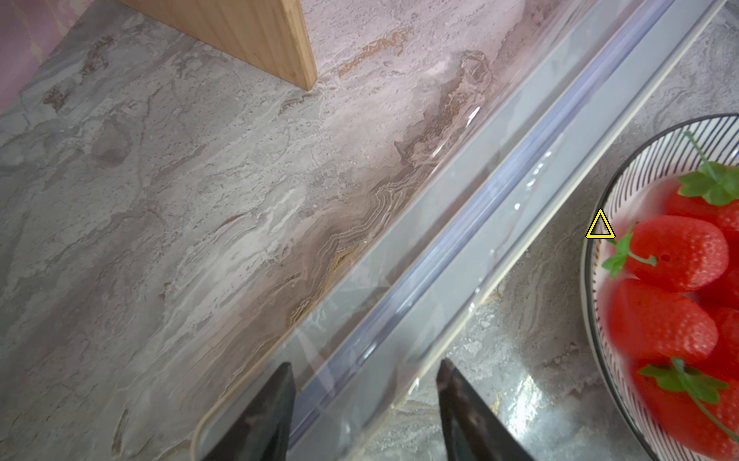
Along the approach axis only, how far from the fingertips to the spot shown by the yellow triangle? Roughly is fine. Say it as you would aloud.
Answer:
Six centimetres
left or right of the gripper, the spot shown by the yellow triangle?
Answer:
Right
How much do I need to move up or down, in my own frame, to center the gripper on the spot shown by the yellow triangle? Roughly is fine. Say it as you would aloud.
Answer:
Up three centimetres
